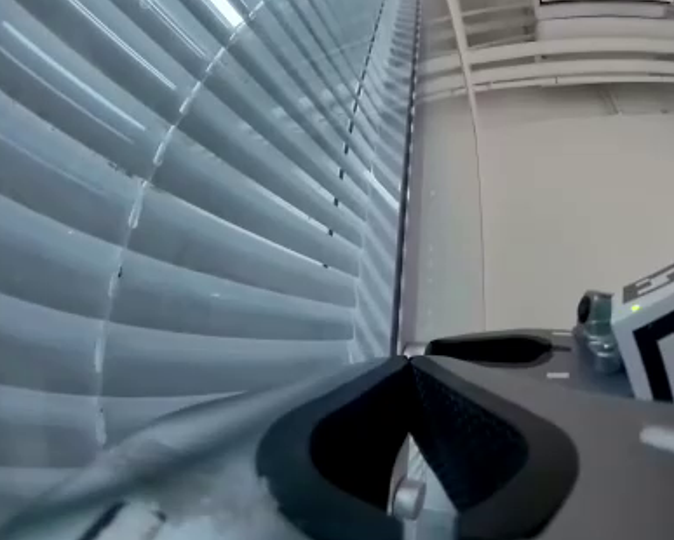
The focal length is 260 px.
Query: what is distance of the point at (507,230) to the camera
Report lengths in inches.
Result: 46.3
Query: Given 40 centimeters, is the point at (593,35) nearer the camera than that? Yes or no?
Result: no
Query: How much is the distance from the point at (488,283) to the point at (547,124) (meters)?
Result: 1.146
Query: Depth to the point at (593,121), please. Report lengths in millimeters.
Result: 994
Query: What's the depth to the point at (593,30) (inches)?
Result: 24.7
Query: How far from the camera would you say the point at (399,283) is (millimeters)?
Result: 188
